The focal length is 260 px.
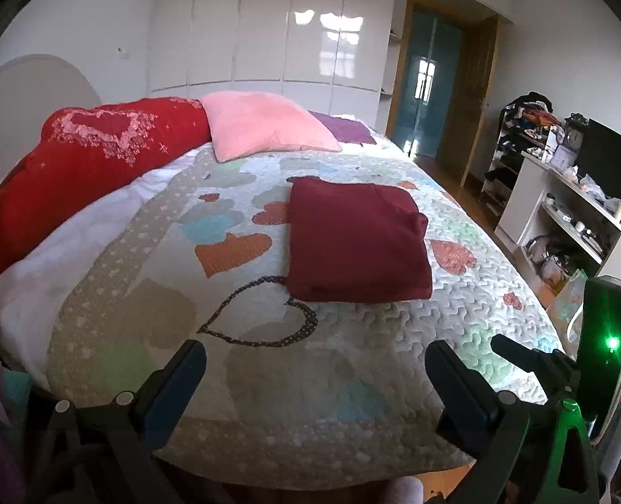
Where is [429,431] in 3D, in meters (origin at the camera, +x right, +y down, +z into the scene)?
(0.123, 0.183, 0.201)

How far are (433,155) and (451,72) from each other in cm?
125.0

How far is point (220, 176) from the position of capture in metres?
0.597

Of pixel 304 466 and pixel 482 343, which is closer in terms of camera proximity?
pixel 304 466

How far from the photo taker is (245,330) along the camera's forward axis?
0.861ft

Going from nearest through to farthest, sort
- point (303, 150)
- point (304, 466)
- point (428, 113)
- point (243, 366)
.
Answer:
point (304, 466)
point (243, 366)
point (303, 150)
point (428, 113)

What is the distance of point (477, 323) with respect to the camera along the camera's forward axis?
0.946ft

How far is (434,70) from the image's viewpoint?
243.0 cm

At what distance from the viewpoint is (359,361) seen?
24.5 centimetres

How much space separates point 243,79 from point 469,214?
223.4 centimetres

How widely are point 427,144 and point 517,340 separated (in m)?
3.477

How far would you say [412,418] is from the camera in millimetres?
206

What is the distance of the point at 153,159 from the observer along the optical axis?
598 millimetres

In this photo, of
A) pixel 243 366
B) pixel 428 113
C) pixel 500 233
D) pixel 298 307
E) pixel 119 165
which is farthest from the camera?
pixel 428 113

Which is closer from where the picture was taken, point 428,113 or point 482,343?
point 482,343

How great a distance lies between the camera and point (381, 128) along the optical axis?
8.592 ft

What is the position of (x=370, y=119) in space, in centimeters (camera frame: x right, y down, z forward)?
(54.5, -123.5, 214.6)

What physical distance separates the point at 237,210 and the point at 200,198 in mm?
107

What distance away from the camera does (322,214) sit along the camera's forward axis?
1.148ft

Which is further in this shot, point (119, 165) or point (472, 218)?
point (472, 218)

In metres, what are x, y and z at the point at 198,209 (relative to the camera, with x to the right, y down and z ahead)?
(-0.215, -0.083, 0.464)

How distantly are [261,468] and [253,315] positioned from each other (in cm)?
16.5

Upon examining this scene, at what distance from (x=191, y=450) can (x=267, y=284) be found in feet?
0.701
